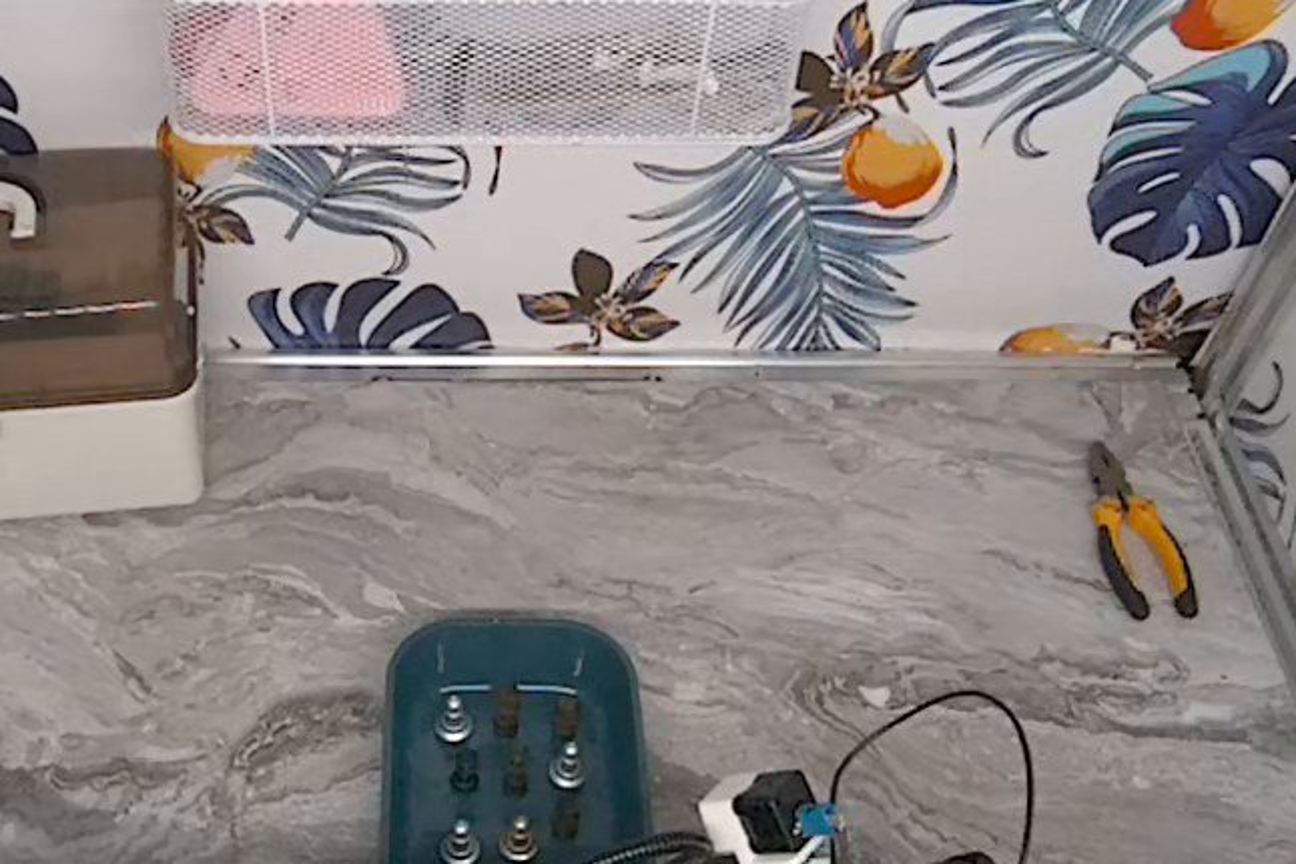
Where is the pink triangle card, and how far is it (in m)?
(313, 13), 0.942 m
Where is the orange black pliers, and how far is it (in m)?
(1122, 518), 1.132 m
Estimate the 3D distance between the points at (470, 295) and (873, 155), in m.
0.334
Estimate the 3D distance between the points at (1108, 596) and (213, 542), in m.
0.663
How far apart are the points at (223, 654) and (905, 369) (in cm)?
63.3
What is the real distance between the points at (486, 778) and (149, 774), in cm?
22.6
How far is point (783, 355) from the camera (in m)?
1.280
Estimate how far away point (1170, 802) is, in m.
0.991
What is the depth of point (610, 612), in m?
1.093
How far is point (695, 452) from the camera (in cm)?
119.0
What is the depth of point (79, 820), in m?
0.980
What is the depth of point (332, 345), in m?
1.278
